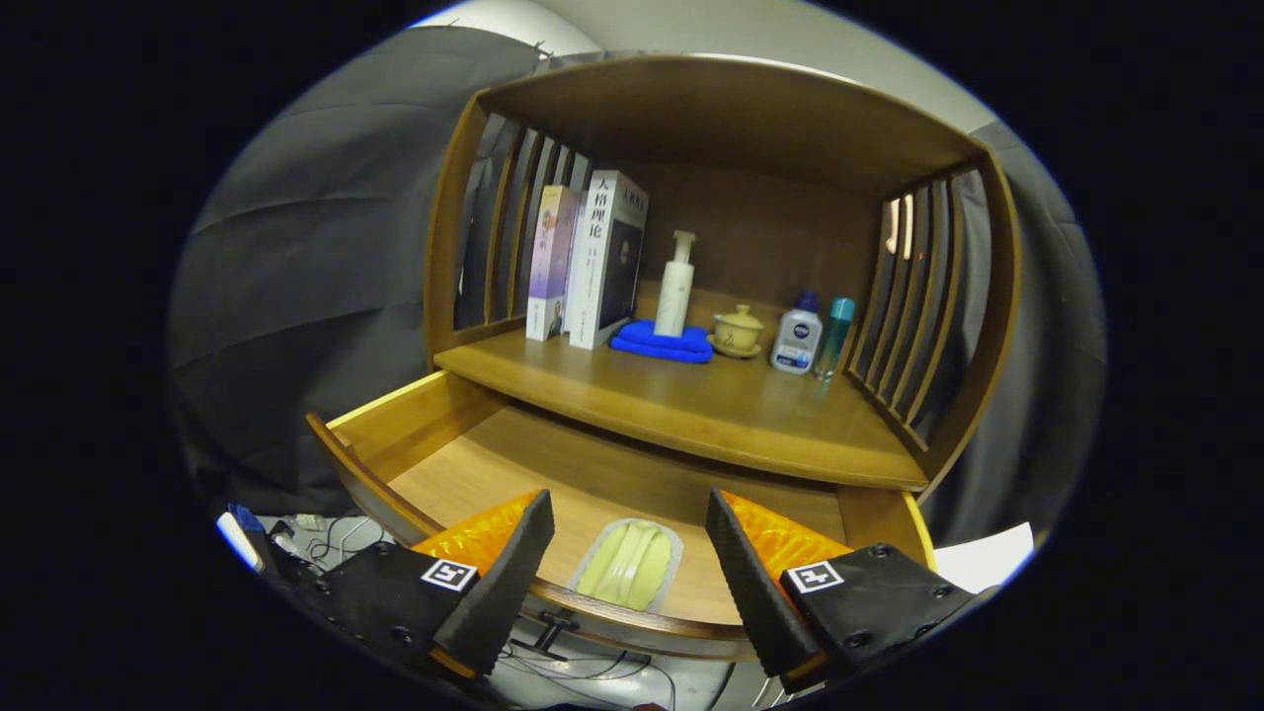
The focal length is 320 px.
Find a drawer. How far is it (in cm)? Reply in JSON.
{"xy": [475, 464], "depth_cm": 30.8}
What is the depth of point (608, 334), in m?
0.454
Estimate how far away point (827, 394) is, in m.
0.371
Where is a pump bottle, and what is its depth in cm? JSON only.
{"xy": [675, 286], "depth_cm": 44.4}
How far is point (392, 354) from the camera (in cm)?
70.9
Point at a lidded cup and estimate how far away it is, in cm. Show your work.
Position in the image: (738, 331)
Edge pixels: (714, 327), (762, 334)
Size in the image = √((762 − 714)² + (334 − 327)²) = 49 px
True size ≈ 7.1 cm
Depth = focal length × true size / size in the image = 320 × 7.1 / 49 = 46.4 cm
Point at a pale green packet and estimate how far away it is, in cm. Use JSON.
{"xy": [629, 563], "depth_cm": 21.0}
